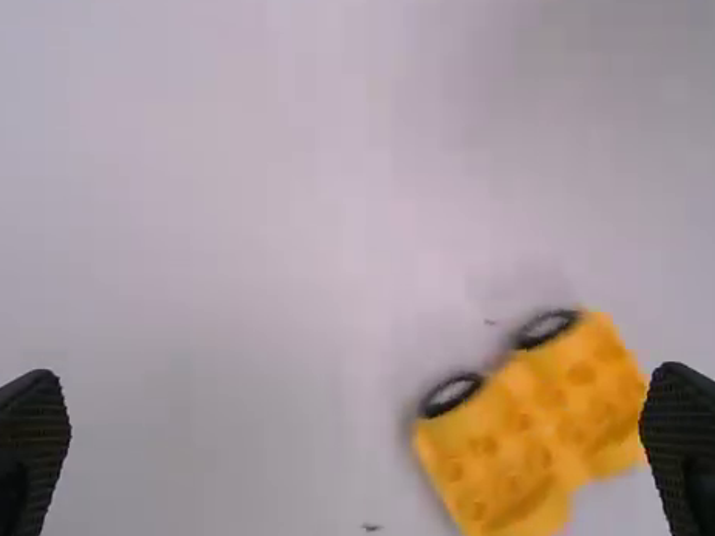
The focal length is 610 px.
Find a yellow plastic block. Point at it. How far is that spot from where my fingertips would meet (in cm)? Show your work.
Where the fingertips would meet: at (357, 400), depth ≈ 9.5 cm
Yellow plastic block: at (511, 439), depth ≈ 22.6 cm
Forward = object depth − fingertip depth = 22.6 − 9.5 = 13.1 cm
Right of the fingertips ≈ 5.9 cm
Down from the fingertips ≈ 6.3 cm
Straight-line distance = √(forward² + right² + down²) = √(13.1² + 5.9² + 6.3²) = 15.7 cm
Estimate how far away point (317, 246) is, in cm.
25.1
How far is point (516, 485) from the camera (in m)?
0.222
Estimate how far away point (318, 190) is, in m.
0.256
